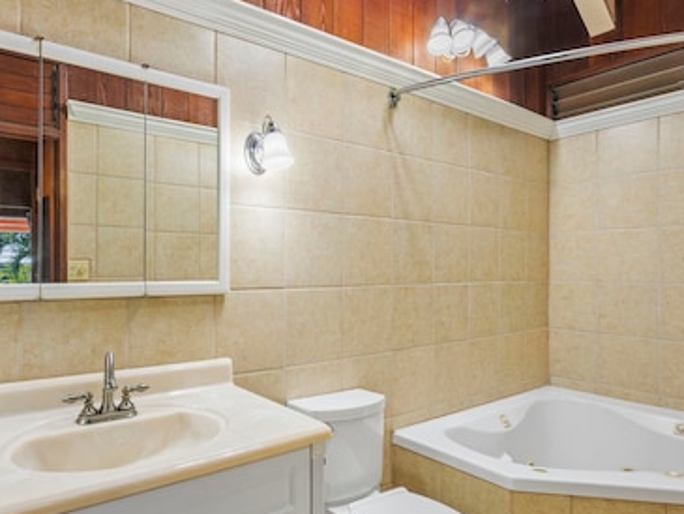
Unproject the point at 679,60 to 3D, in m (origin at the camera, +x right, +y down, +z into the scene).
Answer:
(1.66, -0.98, 2.75)

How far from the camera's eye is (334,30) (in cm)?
201

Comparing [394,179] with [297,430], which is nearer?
[297,430]

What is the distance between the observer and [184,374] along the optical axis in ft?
4.90

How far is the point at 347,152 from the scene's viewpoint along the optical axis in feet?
6.69

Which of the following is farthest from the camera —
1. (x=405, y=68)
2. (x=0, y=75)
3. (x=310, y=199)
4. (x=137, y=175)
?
(x=405, y=68)

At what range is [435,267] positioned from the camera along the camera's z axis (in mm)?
2420

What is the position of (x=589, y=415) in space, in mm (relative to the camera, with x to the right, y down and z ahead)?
(1302, 857, 2838)

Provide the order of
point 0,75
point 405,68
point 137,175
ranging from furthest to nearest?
point 405,68 > point 137,175 > point 0,75

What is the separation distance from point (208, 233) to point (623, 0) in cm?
263

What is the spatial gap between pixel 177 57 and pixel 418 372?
1661mm

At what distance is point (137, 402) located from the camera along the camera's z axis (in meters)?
1.36

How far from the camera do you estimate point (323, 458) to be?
125cm

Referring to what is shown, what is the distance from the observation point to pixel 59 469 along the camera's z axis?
1103mm

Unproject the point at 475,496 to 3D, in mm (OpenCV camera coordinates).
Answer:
(499, 930, 1980)

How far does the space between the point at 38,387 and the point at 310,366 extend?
0.96 metres

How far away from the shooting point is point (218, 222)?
1604 millimetres

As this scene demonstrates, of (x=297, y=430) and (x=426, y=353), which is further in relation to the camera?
(x=426, y=353)

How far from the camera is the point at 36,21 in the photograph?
4.09ft

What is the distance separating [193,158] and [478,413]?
187cm

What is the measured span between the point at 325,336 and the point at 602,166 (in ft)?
6.64

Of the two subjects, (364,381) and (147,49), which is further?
(364,381)

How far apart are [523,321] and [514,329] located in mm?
108
